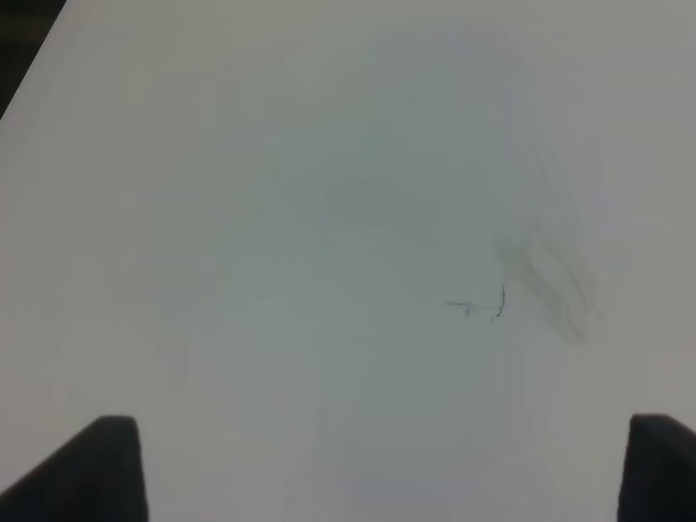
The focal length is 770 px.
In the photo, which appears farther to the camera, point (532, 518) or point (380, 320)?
point (380, 320)

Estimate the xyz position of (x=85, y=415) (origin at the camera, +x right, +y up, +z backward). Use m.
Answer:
(-0.124, -0.073, -0.370)

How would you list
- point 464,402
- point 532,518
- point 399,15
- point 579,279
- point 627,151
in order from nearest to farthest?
point 532,518 < point 464,402 < point 579,279 < point 627,151 < point 399,15

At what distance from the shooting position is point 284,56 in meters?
0.497

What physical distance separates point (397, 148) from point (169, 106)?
14.5 cm

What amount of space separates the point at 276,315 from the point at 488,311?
0.108 m

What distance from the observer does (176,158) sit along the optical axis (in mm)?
454

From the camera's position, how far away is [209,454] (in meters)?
0.356

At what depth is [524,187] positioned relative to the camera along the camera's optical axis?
430 millimetres

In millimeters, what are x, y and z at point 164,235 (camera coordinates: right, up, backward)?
(-100, 14, -424)

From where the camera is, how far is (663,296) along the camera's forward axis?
0.389 meters

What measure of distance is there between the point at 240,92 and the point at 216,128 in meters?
0.031

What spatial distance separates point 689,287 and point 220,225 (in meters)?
0.249

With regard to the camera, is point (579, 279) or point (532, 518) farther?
point (579, 279)

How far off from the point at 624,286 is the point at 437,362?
106 mm

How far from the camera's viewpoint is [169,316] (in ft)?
1.301

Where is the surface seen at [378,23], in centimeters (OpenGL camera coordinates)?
(2.0, 15.8, -51.1)

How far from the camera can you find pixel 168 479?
1.151 ft

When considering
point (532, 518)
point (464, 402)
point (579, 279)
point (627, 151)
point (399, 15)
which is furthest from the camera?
point (399, 15)

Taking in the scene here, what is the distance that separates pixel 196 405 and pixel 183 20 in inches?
10.94

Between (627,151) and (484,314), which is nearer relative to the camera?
(484,314)

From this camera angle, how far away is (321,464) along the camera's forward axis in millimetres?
351

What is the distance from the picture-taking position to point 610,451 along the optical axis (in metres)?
0.348
